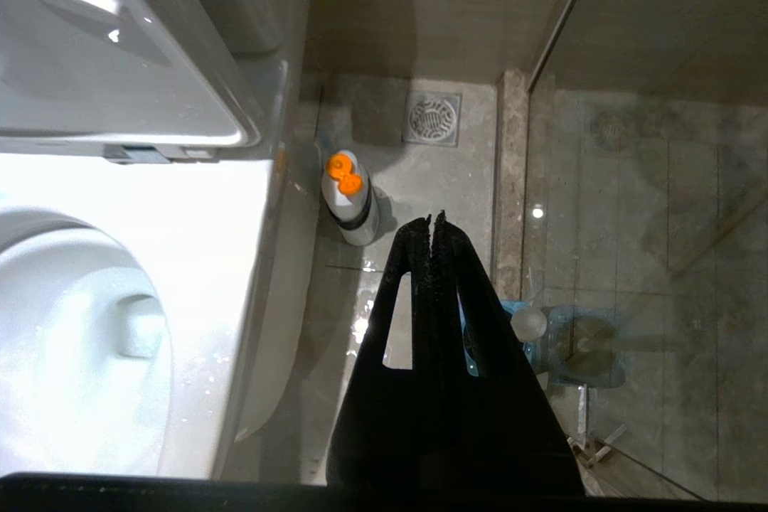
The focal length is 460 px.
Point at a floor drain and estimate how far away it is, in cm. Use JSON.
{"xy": [434, 107], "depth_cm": 82.6}
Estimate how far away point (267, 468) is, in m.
0.751
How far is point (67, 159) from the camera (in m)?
0.399
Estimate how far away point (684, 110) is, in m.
0.779
